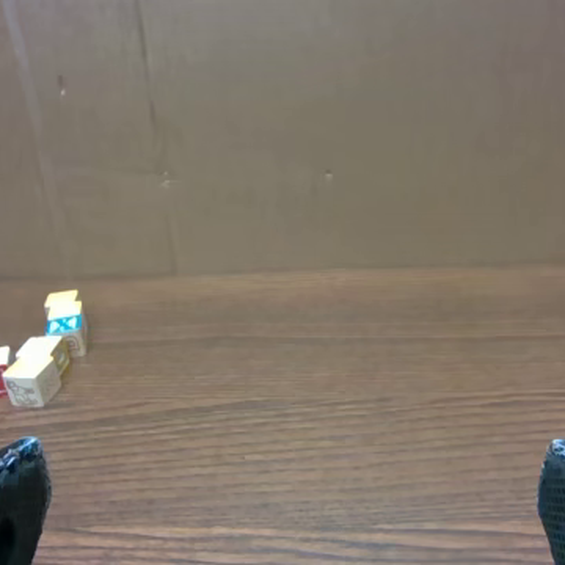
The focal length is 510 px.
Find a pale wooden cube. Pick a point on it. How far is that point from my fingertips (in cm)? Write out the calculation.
Where the fingertips would meet: pixel (289, 467), depth ≈ 9.5 cm
Pale wooden cube: pixel (32, 377), depth ≈ 40.3 cm
Forward = object depth - fingertip depth = 40.3 - 9.5 = 30.8 cm
Right of the fingertips ≈ -20.5 cm
Down from the fingertips ≈ 4.2 cm
Straight-line distance = √(forward² + right² + down²) = √(30.8² + (-20.5)² + 4.2²) = 37.2 cm
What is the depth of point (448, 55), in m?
0.528
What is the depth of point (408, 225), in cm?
60.8
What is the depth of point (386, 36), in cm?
52.3
